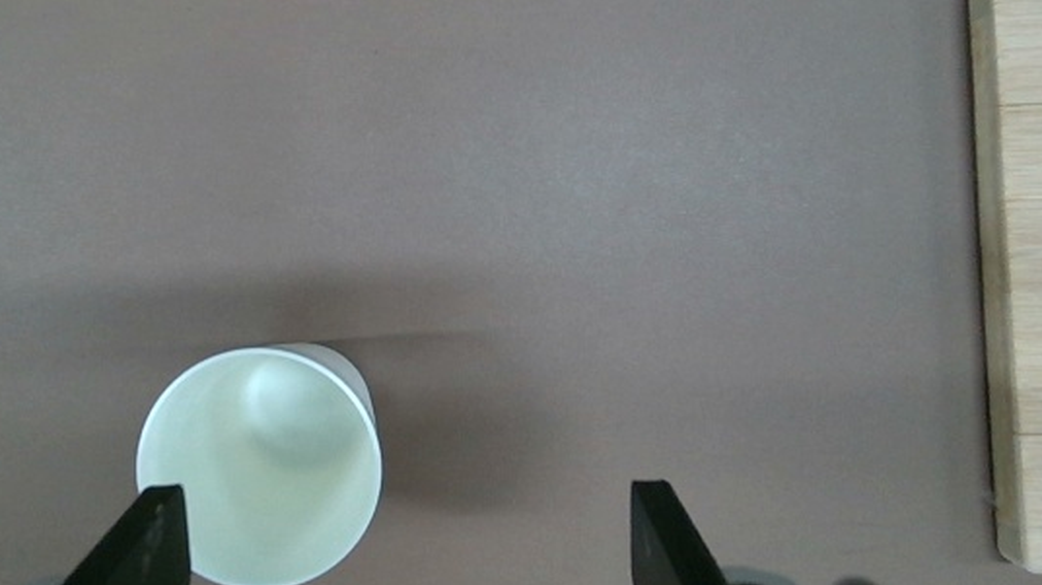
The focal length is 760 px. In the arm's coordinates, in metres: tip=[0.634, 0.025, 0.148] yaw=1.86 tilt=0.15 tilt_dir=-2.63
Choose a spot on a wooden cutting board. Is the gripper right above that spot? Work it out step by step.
Wooden cutting board: pixel (1021, 12)
Going straight down, the gripper lands at: (441, 374)
Error right in the picture ≈ 0.233 m
Error up in the picture ≈ 0.146 m
Picture right, in the arm's axes = (cos(yaw), sin(yaw)) = (cos(1.86), sin(1.86)) = (-0.285, 0.958)
Picture up, in the arm's axes = (-sin(yaw), cos(yaw)) = (-0.958, -0.285)
Move = error right × picture right + error up × picture up = 0.233 × (-0.285, 0.958) + 0.146 × (-0.958, -0.285) = (-0.206, 0.182) m
Target = tip + move = (0.634, 0.025) + (-0.206, 0.182) = (0.428, 0.207) m
Distance to move = √((-0.206)² + 0.182²) = 0.275 m
Lined up (within 0.02 m)? 0.275 ≥ 0.02, so no
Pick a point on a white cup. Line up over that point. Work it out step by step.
White cup: pixel (265, 430)
Going straight down, the gripper lands at: (441, 374)
Error right in the picture ≈ -0.073 m
Error up in the picture ≈ -0.022 m
Picture right, in the arm's axes = (cos(yaw), sin(yaw)) = (cos(1.86), sin(1.86)) = (-0.285, 0.958)
Picture up, in the arm's axes = (-sin(yaw), cos(yaw)) = (-0.958, -0.285)
Move = error right × picture right + error up × picture up = -0.073 × (-0.285, 0.958) + (-0.022) × (-0.958, -0.285) = (0.042, -0.064) m
Target = tip + move = (0.634, 0.025) + (0.042, -0.064) = (0.676, -0.039) m
Distance to move = √(0.042² + (-0.064)²) = 0.077 m
Lined up to begin with (within 0.02 m)? 0.077 ≥ 0.02, so no
